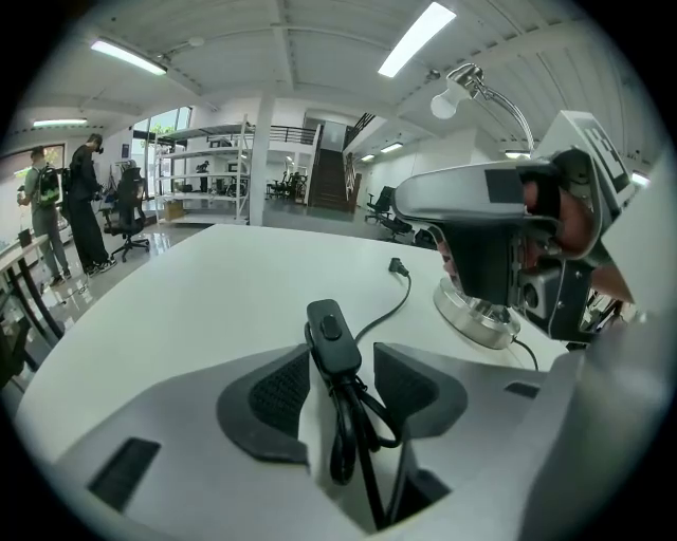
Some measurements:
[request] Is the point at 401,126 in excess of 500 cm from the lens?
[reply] No
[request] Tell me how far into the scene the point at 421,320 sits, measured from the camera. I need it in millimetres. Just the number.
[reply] 191
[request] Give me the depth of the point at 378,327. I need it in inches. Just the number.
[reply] 6.8
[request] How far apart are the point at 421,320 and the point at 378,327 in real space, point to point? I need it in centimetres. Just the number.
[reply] 6.6
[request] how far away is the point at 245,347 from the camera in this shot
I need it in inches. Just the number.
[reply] 5.0
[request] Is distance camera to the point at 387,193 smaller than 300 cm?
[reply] No
